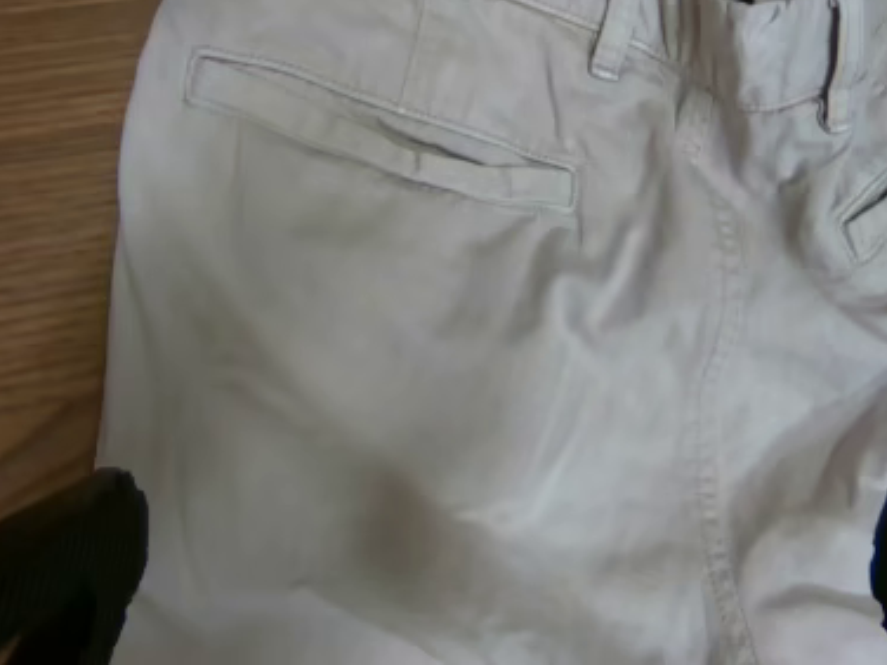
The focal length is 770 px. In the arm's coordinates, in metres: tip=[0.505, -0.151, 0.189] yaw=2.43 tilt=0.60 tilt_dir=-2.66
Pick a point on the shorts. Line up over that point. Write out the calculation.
Shorts: pixel (692, 213)
Where the gripper would land: (384, 382)
Error right in the image: about 0.119 m
Error up in the image: about 0.066 m
Image right, in the arm's axes = (cos(yaw), sin(yaw)) = (cos(2.43), sin(2.43)) = (-0.757, 0.653)
Image up, in the arm's axes = (-sin(yaw), cos(yaw)) = (-0.653, -0.757)
Move = error right * image right + error up * image up = 0.119 * (-0.757, 0.653) + 0.066 * (-0.653, -0.757) = (-0.133, 0.028) m
Goal = tip + move = (0.505, -0.151) + (-0.133, 0.028) = (0.372, -0.123) m
Distance to move = sqrt((-0.133)^2 + 0.028^2) = 0.136 m
Lined up before moving (within 0.02 m)? 0.136 >= 0.02, so no
